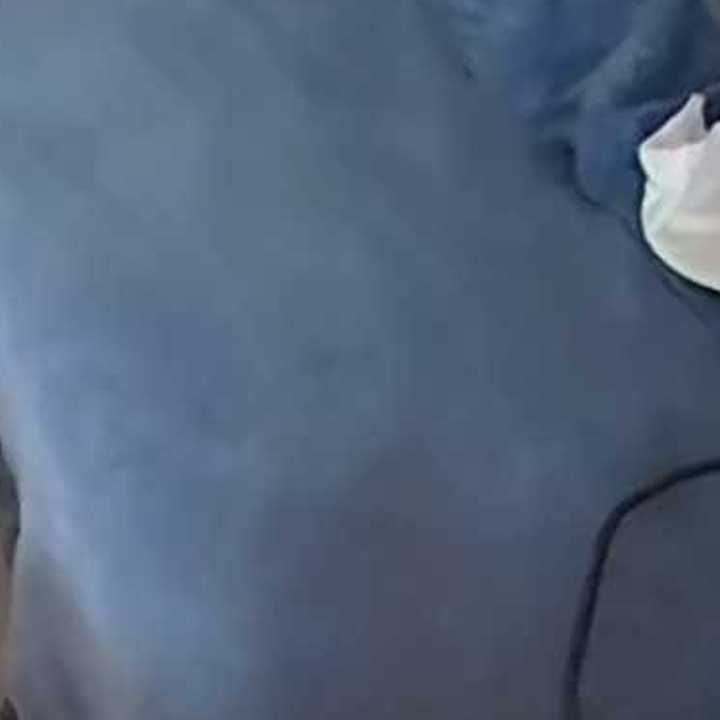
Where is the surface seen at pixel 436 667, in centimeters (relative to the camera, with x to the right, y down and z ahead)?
(2.6, 10.2, 44.5)

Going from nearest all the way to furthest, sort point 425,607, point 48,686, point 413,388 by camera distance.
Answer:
point 425,607 < point 413,388 < point 48,686

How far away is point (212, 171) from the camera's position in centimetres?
60.7

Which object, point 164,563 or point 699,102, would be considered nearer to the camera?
point 164,563

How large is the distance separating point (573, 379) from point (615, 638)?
0.387ft

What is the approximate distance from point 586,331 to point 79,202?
0.217m

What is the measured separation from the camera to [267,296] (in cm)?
55.8

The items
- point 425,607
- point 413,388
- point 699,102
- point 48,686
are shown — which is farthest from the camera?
point 699,102

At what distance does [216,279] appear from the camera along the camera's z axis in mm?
563

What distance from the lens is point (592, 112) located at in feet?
2.138

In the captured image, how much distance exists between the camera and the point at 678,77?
26.90 inches

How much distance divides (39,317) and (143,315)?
0.040m

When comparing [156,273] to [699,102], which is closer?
[156,273]

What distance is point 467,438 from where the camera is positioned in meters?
0.512

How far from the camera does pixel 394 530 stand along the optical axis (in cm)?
47.3

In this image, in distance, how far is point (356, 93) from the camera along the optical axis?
0.658 metres

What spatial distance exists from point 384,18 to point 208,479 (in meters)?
0.291

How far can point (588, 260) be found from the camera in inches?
23.47

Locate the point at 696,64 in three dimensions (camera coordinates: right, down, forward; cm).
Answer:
(16.3, -14.1, 69.0)

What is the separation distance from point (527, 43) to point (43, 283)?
0.300 meters

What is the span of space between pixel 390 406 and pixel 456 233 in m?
0.110

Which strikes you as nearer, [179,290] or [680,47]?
[179,290]

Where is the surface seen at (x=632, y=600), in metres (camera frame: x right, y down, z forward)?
(0.096, 0.084, 0.471)
